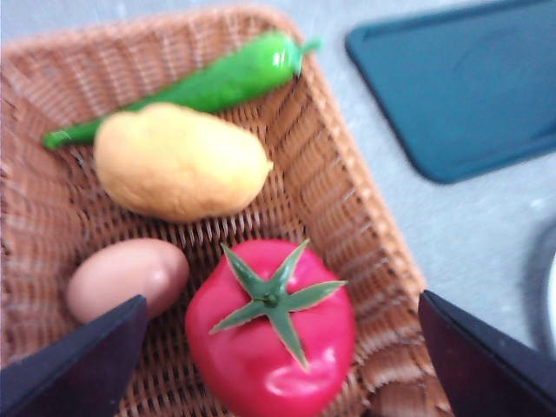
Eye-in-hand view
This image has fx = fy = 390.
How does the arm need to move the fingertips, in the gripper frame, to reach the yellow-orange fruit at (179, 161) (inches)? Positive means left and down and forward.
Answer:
[+2.2, -0.9, +3.7]
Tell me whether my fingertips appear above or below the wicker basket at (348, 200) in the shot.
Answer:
Below.
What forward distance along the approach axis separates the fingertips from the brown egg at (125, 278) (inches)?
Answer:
2.6
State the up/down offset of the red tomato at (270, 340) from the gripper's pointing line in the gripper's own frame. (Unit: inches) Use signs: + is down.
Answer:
+1.4
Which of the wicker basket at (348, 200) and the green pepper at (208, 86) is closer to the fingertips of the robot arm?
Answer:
wicker basket
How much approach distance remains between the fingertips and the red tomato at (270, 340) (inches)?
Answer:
1.0
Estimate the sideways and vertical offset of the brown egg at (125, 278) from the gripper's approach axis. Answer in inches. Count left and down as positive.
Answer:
[+3.1, +1.2]
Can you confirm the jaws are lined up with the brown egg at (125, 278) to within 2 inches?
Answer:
No.
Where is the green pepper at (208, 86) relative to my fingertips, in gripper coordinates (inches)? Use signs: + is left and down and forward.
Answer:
[+1.9, -2.2, +6.0]
